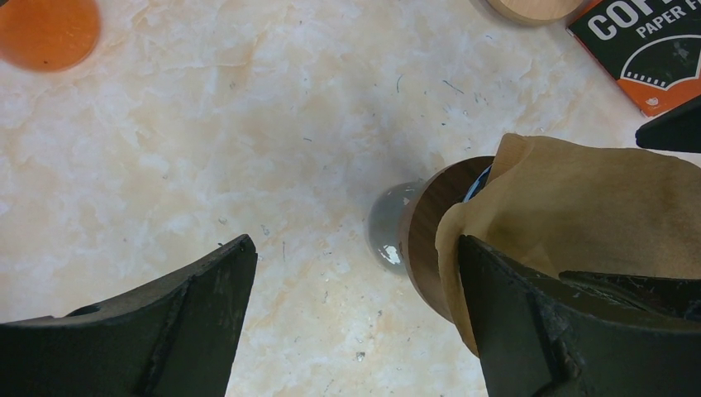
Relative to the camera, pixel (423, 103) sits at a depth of 34.7 cm.
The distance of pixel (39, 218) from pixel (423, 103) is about 35.3 cm.
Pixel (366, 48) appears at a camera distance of 34.1 cm.
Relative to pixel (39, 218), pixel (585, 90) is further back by 7.6 cm.
